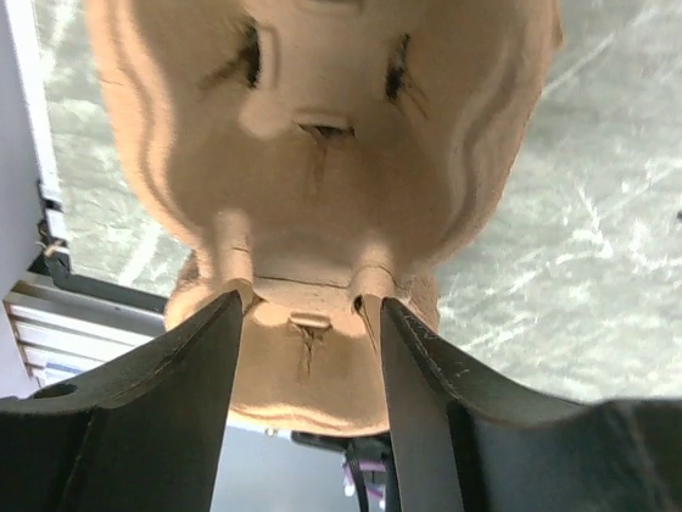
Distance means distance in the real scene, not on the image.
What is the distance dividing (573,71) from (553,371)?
0.629 ft

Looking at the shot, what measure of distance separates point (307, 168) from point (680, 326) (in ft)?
0.754

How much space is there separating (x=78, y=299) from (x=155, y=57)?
0.251 m

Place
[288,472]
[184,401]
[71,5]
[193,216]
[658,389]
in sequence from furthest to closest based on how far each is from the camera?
[288,472], [658,389], [71,5], [193,216], [184,401]

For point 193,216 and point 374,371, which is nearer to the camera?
point 193,216

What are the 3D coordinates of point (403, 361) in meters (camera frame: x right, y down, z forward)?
(0.013, 0.022, 0.100)

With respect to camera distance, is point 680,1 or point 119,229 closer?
point 680,1

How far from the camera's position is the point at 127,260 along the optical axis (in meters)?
0.261

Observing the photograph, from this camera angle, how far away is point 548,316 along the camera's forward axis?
10.31 inches

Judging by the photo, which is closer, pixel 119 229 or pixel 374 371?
pixel 374 371

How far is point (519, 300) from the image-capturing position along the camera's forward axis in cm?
25.5

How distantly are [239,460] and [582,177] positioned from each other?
36.9 cm

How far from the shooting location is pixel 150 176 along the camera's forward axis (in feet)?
0.398

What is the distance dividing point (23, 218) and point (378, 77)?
0.247 m

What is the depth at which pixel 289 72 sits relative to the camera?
143mm

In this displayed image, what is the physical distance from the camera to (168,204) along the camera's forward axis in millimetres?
128

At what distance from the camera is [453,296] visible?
0.258 metres

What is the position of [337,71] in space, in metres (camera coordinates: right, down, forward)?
(-0.001, -0.056, 0.142)

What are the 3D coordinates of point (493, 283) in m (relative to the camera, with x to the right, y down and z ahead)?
(0.079, 0.014, 0.248)

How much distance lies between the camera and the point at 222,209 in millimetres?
140

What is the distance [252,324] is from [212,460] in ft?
0.245

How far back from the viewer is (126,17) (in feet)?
0.318

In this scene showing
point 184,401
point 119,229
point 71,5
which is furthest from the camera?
point 119,229
